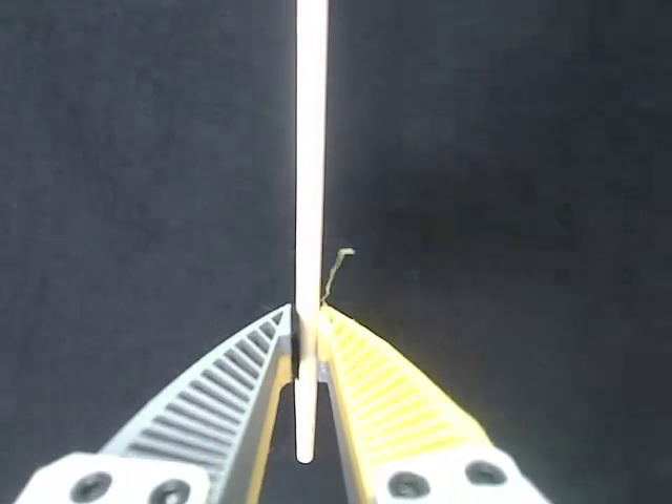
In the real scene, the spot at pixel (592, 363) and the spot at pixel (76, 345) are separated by 7.4 inches, point to point.
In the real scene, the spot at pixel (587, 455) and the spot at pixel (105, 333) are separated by 7.6 inches, point to point.
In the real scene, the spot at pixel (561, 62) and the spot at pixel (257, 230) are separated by 3.9 inches, point to point.
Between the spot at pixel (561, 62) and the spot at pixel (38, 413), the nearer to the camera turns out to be the spot at pixel (561, 62).
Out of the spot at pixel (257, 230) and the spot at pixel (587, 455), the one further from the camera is the spot at pixel (587, 455).
